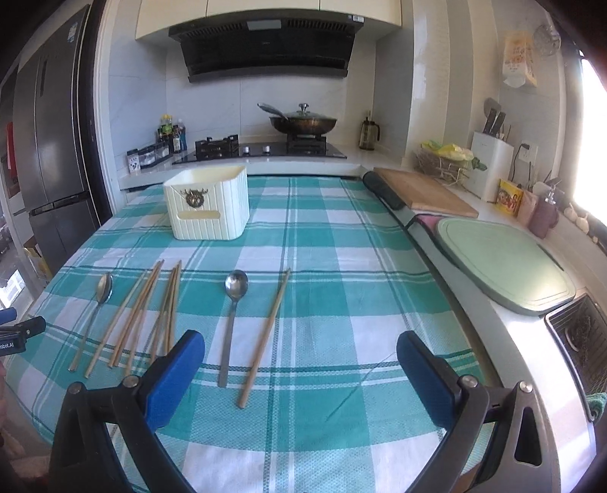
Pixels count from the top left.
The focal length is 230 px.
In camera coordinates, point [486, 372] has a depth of 21 cm.
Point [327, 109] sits 114 cm from the camera.
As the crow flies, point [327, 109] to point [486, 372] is 140 cm.
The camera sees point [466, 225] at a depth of 40 cm.
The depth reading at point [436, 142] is 74 cm.
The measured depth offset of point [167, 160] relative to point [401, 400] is 75 cm.
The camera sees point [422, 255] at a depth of 43 cm.
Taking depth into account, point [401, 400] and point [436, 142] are 95 cm apart.
